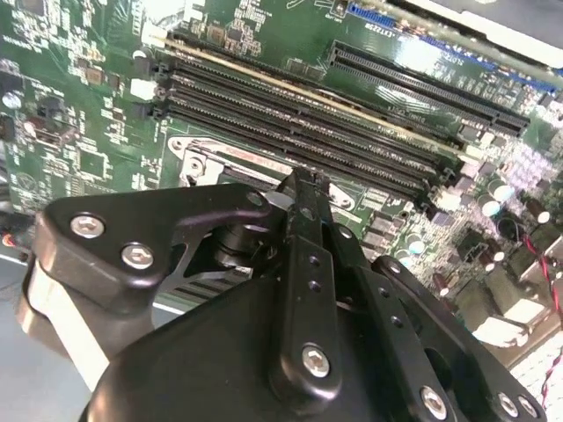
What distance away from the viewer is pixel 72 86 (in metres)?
0.171

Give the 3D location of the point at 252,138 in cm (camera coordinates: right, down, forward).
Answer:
(-1.3, -3.5, 17.2)

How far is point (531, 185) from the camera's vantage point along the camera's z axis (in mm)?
171

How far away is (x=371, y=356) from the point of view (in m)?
0.077

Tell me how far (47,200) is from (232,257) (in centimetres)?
16.6

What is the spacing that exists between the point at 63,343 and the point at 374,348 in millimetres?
65

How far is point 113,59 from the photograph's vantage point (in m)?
0.161

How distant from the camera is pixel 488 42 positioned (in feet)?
0.268

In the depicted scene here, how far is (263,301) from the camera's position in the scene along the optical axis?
8.0 cm

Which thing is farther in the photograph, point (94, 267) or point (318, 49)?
point (318, 49)

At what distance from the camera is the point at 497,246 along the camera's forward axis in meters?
0.184

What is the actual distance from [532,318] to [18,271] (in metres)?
0.309

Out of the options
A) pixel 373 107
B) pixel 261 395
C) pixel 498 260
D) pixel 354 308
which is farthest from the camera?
pixel 498 260

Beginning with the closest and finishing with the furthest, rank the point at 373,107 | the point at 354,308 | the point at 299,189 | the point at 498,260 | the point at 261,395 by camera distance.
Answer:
the point at 261,395, the point at 354,308, the point at 299,189, the point at 373,107, the point at 498,260

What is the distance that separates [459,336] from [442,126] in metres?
0.102

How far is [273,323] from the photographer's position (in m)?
0.073

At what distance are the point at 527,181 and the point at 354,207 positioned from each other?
0.277ft

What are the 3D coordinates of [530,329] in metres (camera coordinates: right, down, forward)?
(0.134, 0.064, 0.184)

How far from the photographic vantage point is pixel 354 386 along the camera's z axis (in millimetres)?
68

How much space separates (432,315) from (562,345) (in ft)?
0.403

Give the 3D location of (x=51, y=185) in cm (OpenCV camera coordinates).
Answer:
(-13.5, -1.4, 20.5)

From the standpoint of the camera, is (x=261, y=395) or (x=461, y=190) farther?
(x=461, y=190)
